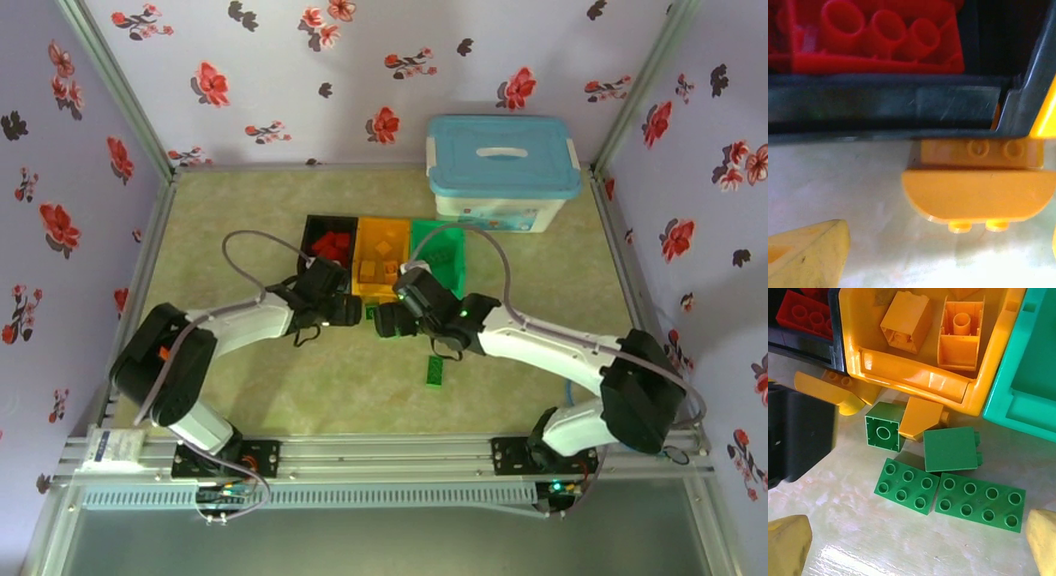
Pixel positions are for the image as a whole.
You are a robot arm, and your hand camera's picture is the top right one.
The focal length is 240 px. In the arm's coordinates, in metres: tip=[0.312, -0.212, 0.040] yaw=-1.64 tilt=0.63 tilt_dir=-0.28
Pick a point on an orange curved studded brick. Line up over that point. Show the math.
Orange curved studded brick: pixel (981, 192)
Spot straight below the gripper: (950, 217)
Offset right in the picture ≈ 0.011 m
Offset up in the picture ≈ 0.011 m
Picture right, in the arm's axes = (cos(yaw), sin(yaw)) = (cos(-1.64), sin(-1.64)) = (-0.069, -0.998)
Picture up, in the arm's axes = (-sin(yaw), cos(yaw)) = (0.998, -0.069)
Move = offset right · picture right + offset up · picture up = 0.011 · (-0.069, -0.998) + 0.011 · (0.998, -0.069) = (0.010, -0.012) m
Goal = tip + move = (0.312, -0.212) + (0.010, -0.012) = (0.322, -0.224) m
Length of the move = √(0.010² + (-0.012)²) = 0.016 m
Lined up before the move (within 0.02 m)? 0.016 < 0.02, so yes
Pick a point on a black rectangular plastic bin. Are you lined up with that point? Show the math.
Black rectangular plastic bin: pixel (876, 102)
Spot straight below the gripper: (950, 217)
Offset right in the picture ≈ -0.028 m
Offset up in the picture ≈ 0.042 m
Picture right, in the arm's axes = (cos(yaw), sin(yaw)) = (cos(-1.64), sin(-1.64)) = (-0.069, -0.998)
Picture up, in the arm's axes = (-sin(yaw), cos(yaw)) = (0.998, -0.069)
Move = offset right · picture right + offset up · picture up = -0.028 · (-0.069, -0.998) + 0.042 · (0.998, -0.069) = (0.044, 0.025) m
Goal = tip + move = (0.312, -0.212) + (0.044, 0.025) = (0.356, -0.187) m
Length of the move = √(0.044² + 0.025²) = 0.051 m
Lined up (within 0.02 m)? 0.051 ≥ 0.02, so no
